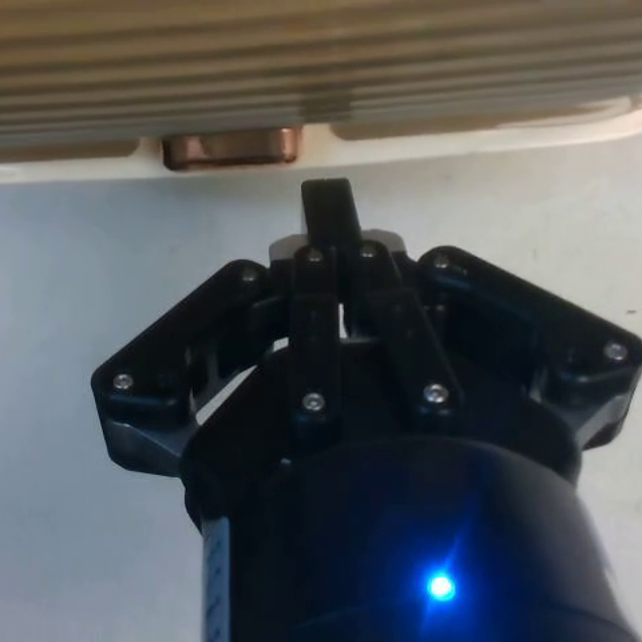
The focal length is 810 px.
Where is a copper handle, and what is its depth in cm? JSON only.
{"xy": [230, 147], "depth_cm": 25.3}
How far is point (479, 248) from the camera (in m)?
0.397
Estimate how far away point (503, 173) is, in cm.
38.3
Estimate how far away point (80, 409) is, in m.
0.466
